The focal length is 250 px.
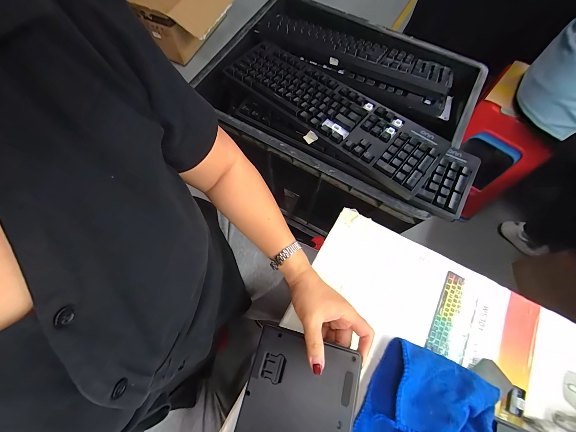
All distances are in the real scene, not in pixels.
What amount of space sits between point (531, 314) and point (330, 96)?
503 mm

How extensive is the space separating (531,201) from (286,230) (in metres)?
1.469

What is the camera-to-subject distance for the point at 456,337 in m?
0.585

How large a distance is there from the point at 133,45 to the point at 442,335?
50.6 centimetres

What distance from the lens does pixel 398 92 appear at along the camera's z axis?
534mm

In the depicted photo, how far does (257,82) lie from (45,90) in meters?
0.411

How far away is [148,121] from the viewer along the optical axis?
0.196 metres

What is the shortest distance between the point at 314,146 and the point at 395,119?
156mm

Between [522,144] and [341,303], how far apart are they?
0.948 meters

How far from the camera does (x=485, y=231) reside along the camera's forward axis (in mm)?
1414

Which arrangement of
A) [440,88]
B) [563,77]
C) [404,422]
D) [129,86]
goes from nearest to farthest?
[129,86]
[404,422]
[440,88]
[563,77]

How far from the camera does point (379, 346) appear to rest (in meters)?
0.375

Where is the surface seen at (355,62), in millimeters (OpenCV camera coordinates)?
(144, -327, 530)

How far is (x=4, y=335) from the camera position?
0.128 m

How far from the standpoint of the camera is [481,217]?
1418 mm

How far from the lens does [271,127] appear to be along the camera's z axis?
47.9cm

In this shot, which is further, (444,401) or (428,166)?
(428,166)

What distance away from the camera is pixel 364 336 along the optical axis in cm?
32.8

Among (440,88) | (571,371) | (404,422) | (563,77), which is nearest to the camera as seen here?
(404,422)

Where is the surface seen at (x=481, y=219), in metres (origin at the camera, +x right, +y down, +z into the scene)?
(1.100, 0.020, 1.417)

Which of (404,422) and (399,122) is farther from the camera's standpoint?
(399,122)

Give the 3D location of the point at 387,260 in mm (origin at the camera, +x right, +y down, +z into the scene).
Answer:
(177, 80, 444)

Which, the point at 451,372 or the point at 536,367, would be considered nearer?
the point at 451,372
